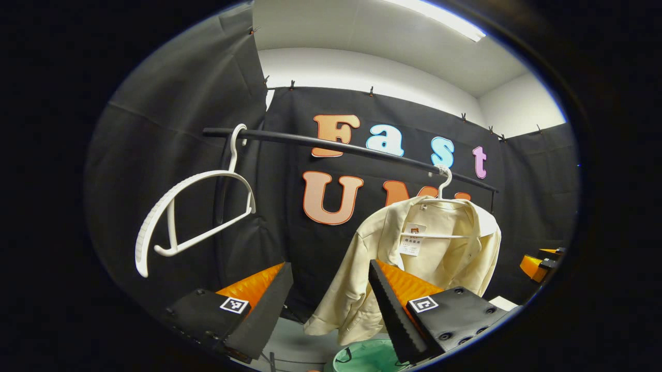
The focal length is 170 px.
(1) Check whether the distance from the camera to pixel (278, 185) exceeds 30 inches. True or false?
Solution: true
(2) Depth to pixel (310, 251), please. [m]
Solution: 0.969 metres
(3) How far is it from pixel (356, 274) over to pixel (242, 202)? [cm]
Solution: 73.4 centimetres
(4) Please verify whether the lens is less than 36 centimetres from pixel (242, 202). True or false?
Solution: false
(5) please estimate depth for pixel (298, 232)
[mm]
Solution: 983 millimetres
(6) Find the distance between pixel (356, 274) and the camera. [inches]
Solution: 14.1 inches
